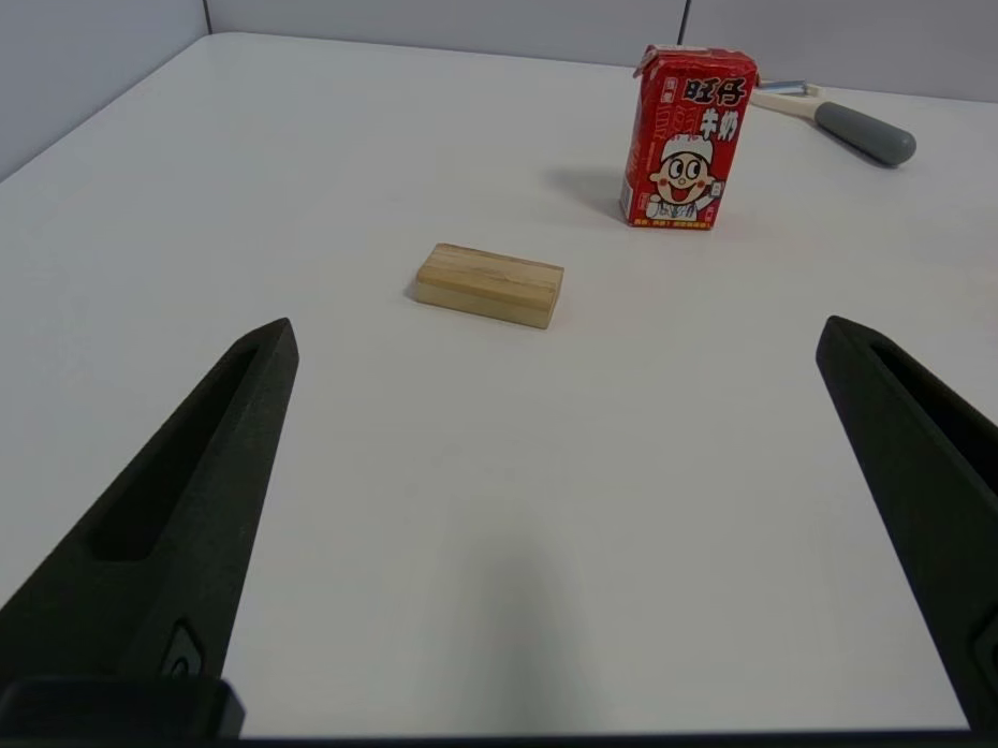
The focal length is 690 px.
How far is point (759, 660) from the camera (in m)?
0.196
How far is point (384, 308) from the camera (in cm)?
30.7
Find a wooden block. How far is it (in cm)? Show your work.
Position in the image: (478, 282)
Opposite edges: (420, 269), (555, 298)
Size in pixels = sqrt((555 - 420)^2 + (298 - 269)^2) = 138 px
Actual size ≈ 6.1 cm
Distance from the camera = focal length * actual size / size in pixels = 690 * 6.1 / 138 = 30.5 cm
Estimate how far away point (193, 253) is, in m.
0.331
